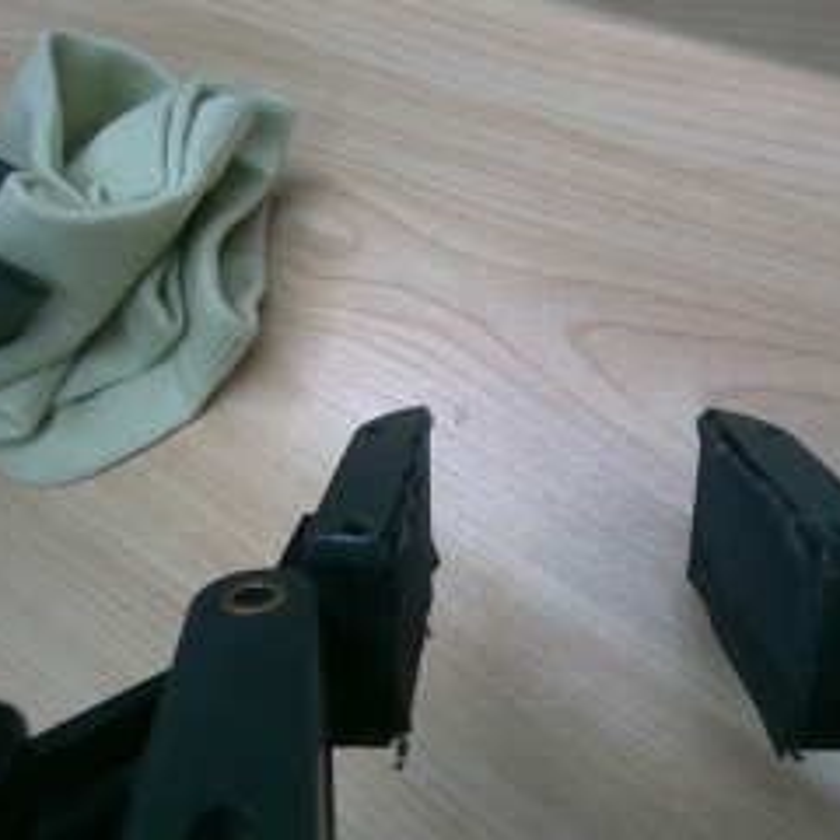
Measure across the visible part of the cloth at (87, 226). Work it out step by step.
Physical size ~ 9.3 cm
Endpoints: (7, 475), (142, 59)
Size in pixels = sqrt((142 - 7)**2 + (475 - 59)**2) = 437 px
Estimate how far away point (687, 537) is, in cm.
12.5
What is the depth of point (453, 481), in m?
0.14
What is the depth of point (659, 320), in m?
0.14
